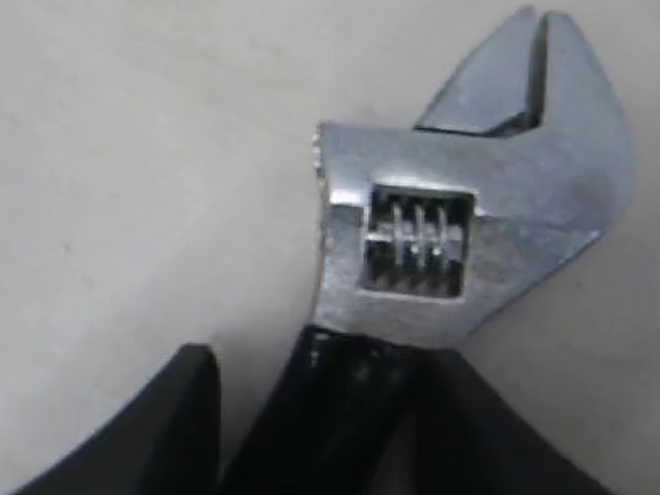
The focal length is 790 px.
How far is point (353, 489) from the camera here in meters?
0.11

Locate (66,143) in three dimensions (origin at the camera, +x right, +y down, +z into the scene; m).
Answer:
(-0.042, -0.017, 0.125)

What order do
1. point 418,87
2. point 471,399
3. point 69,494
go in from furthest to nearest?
point 418,87
point 471,399
point 69,494

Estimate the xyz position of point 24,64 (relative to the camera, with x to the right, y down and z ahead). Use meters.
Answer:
(-0.050, -0.030, 0.126)

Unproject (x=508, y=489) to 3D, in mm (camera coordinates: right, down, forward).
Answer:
(18, 24, 81)

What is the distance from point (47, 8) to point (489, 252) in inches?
3.20

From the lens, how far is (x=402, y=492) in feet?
0.40

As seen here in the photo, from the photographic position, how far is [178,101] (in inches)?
4.99

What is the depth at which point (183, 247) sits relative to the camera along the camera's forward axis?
12.5cm

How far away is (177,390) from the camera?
10.0 cm

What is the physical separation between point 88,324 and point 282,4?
6.1cm

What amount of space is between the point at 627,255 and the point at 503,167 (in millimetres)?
27

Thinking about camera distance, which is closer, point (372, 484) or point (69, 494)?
point (69, 494)

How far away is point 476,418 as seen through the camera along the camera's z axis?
0.10m

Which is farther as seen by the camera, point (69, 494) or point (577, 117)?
point (577, 117)

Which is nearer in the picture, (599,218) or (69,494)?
(69,494)

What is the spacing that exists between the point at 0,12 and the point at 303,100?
5.2 centimetres

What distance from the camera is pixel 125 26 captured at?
0.13 m

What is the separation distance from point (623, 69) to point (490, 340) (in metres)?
0.05

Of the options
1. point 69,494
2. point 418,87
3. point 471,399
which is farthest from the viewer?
point 418,87

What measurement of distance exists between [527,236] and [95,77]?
0.07 metres

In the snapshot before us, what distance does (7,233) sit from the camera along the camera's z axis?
12.4cm

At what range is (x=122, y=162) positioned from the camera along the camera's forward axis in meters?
0.13
